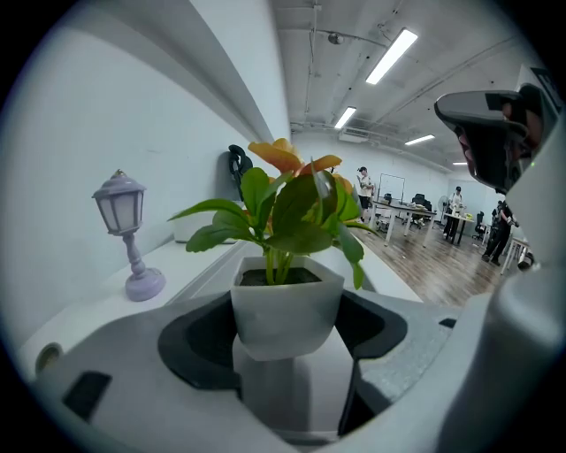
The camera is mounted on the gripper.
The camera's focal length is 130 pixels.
(1) Does the camera see the spot at x=310, y=144 from a shorter distance than the spot at x=163, y=216?
Solution: No
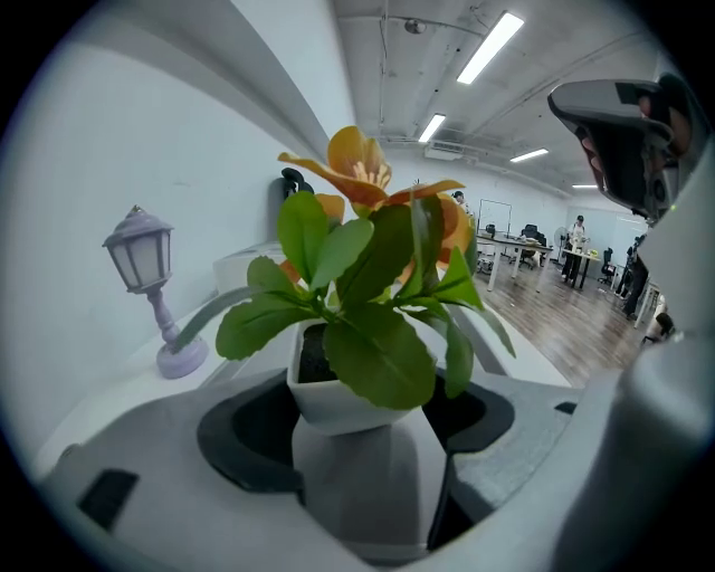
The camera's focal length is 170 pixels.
(2) Does the camera see the spot at x=283, y=139 from a shorter distance than the spot at x=482, y=285?
Solution: Yes
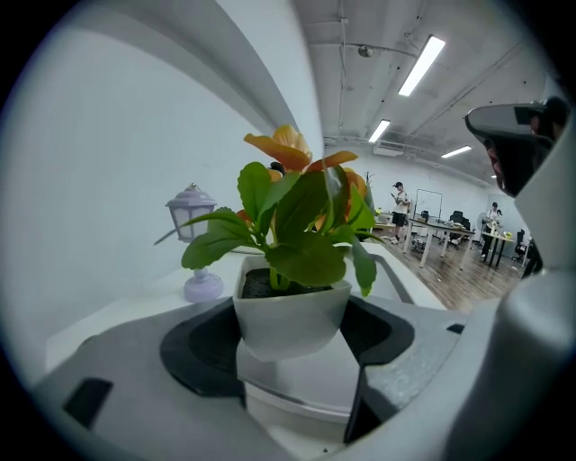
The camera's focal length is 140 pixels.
(3) Does the camera see the spot at x=365, y=158 from a shorter distance than the spot at x=401, y=193?
Solution: No
